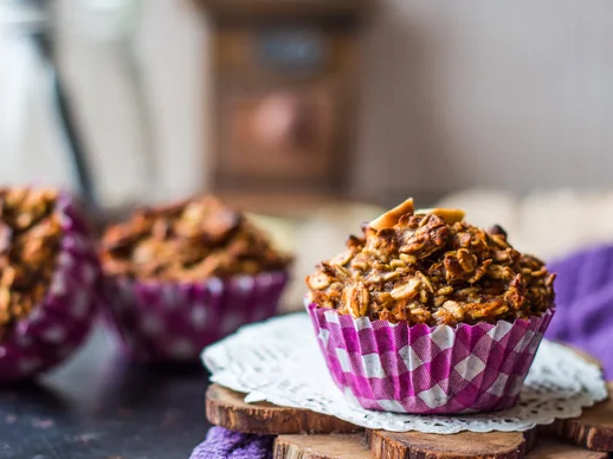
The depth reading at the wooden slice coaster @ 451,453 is 367 millimetres.
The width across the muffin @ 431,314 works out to 68 millimetres.
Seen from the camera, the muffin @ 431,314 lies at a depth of 388 millimetres.
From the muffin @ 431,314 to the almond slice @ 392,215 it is 34 millimetres.
